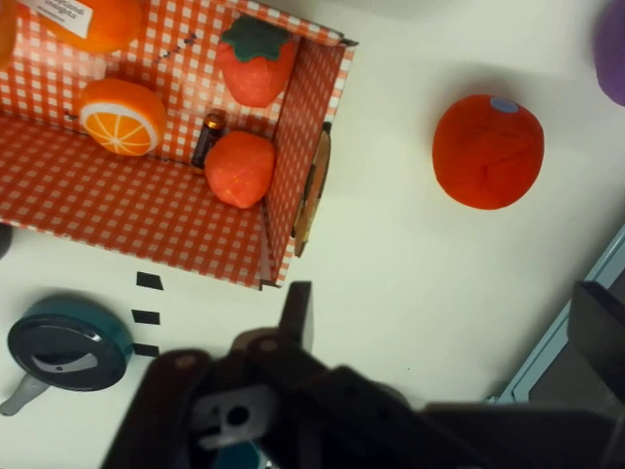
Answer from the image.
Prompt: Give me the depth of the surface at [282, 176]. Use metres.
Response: 0.339 metres

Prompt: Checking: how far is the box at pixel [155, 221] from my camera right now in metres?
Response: 0.349 metres

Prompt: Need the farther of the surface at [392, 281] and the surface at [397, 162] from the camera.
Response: the surface at [392, 281]

